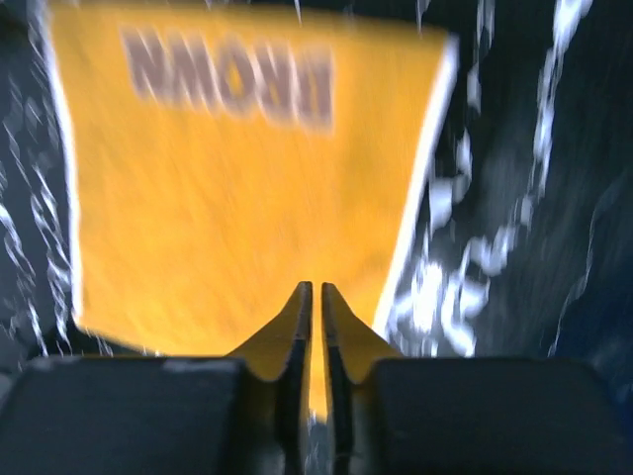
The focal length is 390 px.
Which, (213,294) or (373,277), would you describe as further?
(213,294)

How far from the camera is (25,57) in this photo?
0.28 metres

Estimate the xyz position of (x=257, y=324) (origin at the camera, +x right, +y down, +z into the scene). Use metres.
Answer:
(-0.044, 0.058, 0.273)

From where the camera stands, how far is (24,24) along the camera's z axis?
27.1 cm

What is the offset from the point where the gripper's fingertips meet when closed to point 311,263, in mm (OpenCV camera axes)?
(-4, -6, 96)

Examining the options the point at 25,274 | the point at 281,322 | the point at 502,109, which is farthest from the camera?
the point at 25,274

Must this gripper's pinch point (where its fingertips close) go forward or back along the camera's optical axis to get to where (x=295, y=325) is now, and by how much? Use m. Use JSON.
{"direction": "back", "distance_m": 0.046}

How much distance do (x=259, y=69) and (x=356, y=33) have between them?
0.189 feet

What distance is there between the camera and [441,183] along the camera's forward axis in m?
0.22

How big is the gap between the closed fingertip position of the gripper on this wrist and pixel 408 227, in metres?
0.10

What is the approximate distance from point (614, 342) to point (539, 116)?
0.13 metres

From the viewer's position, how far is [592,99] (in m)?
0.18

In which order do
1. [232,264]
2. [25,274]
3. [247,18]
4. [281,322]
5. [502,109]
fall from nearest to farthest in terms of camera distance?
[281,322], [502,109], [247,18], [232,264], [25,274]

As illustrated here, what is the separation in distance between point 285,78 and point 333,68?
0.094ft

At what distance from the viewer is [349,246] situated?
0.770 ft

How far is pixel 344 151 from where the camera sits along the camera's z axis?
0.22m

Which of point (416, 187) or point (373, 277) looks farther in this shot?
point (373, 277)

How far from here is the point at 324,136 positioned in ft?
0.72

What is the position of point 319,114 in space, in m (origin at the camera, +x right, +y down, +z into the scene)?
(0.000, -0.071, 0.216)

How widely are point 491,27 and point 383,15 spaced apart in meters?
0.05

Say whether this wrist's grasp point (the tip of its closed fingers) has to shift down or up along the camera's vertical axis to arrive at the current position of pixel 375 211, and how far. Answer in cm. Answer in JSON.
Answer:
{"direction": "up", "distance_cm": 3.7}

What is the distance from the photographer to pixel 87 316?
327 millimetres

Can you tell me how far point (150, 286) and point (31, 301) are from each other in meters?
0.15

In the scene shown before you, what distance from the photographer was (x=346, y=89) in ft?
0.68

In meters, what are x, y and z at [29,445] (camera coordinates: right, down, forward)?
(-0.023, 0.016, 0.030)

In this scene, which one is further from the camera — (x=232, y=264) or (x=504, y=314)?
(x=232, y=264)

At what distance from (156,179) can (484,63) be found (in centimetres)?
21.5
